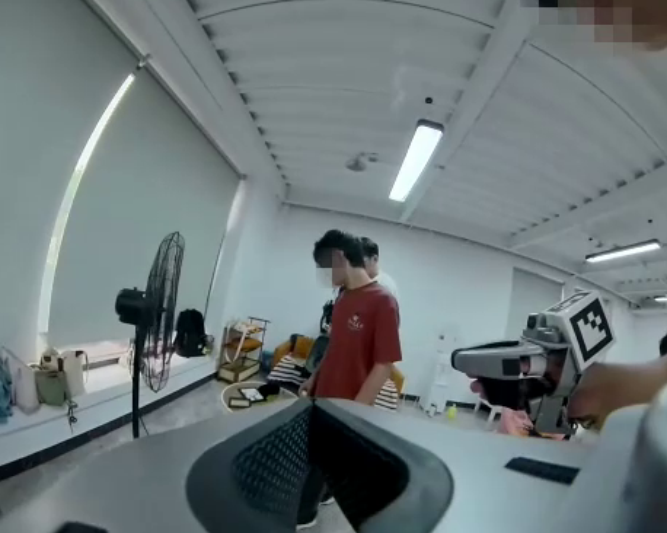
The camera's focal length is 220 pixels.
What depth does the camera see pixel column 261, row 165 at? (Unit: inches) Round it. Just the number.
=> 92
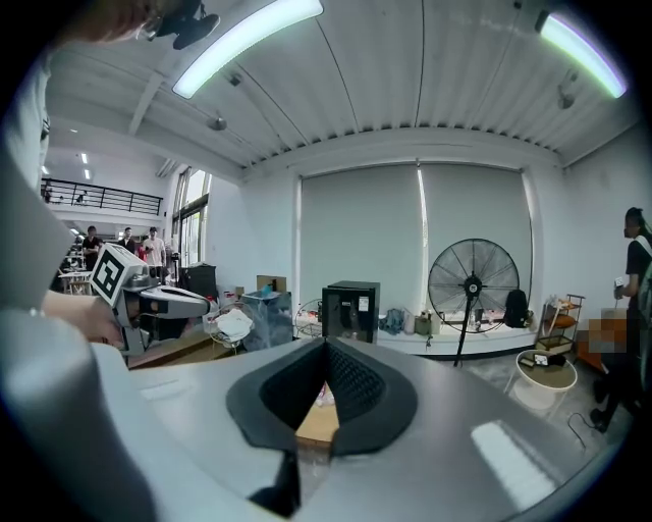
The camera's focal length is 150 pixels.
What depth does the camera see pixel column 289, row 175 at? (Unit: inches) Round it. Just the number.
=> 82
